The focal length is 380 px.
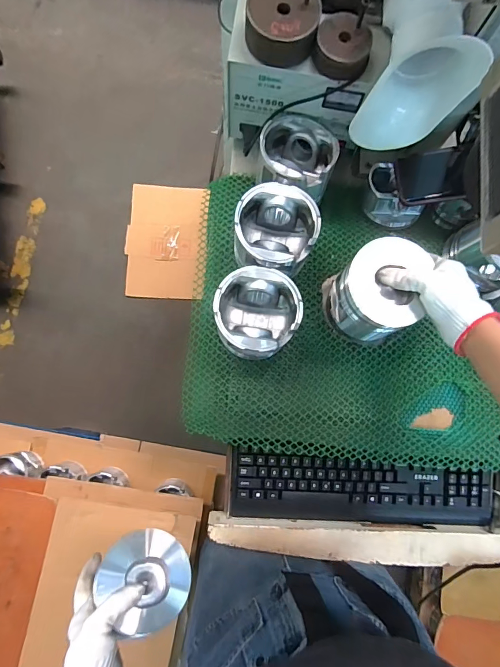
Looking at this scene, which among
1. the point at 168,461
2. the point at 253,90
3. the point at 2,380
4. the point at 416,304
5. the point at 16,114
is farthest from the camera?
the point at 16,114

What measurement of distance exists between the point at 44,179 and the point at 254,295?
1295 millimetres

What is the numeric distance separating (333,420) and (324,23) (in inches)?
19.93

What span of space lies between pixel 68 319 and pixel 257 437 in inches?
41.62

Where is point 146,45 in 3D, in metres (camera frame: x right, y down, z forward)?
(-0.423, -1.164, 1.610)

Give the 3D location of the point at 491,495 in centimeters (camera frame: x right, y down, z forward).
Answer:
(41.5, 28.1, 63.6)

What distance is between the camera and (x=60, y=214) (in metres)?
1.395

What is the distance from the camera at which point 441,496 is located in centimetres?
62.3

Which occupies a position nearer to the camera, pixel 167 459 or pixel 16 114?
pixel 167 459

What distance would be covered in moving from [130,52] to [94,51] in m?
0.138

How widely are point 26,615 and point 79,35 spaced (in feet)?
6.400

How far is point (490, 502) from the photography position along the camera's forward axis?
2.084 ft

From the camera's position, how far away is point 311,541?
597 millimetres

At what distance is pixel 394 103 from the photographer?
1.663ft

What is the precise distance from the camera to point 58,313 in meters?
1.345

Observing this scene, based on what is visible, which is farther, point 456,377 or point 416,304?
point 456,377

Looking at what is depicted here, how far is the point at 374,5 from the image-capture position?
1.699ft

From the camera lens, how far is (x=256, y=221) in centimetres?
56.1

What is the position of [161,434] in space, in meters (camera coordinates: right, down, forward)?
(-0.308, 0.356, 1.289)

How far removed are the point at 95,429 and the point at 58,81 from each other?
1.355 m

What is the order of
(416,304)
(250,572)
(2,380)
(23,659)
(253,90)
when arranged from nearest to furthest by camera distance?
(416,304)
(253,90)
(250,572)
(23,659)
(2,380)

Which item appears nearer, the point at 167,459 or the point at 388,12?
the point at 388,12

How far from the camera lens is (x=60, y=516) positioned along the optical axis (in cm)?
77.7
